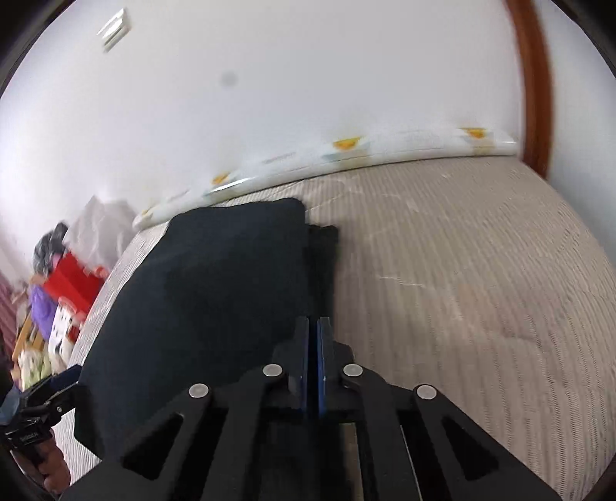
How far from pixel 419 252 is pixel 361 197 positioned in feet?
0.409

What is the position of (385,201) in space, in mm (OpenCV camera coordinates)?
(93, -76, 283)

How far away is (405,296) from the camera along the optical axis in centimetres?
18.4

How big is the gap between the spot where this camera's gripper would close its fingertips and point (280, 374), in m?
0.057

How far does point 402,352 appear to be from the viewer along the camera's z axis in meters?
0.152

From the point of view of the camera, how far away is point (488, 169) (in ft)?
0.915

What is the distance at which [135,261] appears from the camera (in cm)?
38.6

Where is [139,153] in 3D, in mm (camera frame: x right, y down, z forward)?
(-378, -239, 382)

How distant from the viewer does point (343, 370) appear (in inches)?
3.01

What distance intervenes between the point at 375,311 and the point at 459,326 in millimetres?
69

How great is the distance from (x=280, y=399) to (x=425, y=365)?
0.118 m

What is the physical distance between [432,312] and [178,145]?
1.622 ft

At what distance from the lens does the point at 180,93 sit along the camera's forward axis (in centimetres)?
30.0

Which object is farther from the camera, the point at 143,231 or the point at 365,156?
the point at 143,231

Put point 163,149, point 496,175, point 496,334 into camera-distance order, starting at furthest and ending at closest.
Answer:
point 163,149, point 496,175, point 496,334

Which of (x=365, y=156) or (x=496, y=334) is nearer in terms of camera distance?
(x=496, y=334)

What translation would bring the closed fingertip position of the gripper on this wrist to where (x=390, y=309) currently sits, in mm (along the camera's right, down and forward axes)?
(62, 1, 52)

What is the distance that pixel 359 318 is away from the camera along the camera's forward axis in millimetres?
184

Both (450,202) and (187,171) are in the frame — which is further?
(187,171)

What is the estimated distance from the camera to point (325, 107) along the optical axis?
325mm

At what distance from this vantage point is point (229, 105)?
325 millimetres

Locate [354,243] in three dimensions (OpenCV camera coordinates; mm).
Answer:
(45, -20, 246)

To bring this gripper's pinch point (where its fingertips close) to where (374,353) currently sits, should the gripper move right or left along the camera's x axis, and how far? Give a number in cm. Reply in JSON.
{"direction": "right", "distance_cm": 4.4}

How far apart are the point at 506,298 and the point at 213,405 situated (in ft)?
0.697

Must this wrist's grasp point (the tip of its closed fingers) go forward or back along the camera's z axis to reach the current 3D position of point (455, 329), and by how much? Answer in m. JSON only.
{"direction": "forward", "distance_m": 0.021}

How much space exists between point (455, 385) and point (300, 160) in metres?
0.361

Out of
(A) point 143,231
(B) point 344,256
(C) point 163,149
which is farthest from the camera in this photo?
(A) point 143,231
